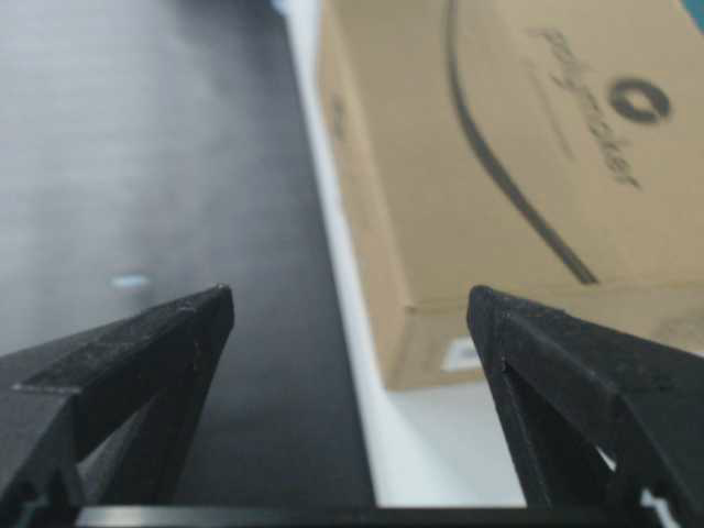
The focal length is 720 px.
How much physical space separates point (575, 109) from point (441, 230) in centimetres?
11.1

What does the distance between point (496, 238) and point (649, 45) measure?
172mm

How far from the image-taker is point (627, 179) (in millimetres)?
343

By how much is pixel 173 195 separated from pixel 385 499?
252 mm

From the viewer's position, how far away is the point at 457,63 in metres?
0.38

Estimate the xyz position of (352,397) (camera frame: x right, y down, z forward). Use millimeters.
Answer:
(3, 72, 418)

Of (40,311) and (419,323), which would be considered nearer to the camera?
(419,323)

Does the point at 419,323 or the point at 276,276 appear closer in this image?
the point at 419,323

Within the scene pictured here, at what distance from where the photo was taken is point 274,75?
56.7 cm

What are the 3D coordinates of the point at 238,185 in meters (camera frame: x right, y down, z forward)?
(-0.077, -0.062, 0.502)

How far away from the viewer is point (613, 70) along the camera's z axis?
0.39 meters

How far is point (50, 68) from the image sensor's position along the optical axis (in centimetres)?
55.6

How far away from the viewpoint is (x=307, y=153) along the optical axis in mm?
522

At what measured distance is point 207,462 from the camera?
39.1cm

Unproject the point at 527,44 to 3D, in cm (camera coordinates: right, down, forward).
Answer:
(9.9, -12.6, 39.3)

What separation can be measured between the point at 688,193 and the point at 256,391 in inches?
9.93

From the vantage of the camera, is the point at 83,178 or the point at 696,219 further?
the point at 83,178

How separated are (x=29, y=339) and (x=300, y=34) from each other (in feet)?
1.03

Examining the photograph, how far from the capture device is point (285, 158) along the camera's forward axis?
519 mm

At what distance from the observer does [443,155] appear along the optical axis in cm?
34.3

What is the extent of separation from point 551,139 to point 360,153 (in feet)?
0.31
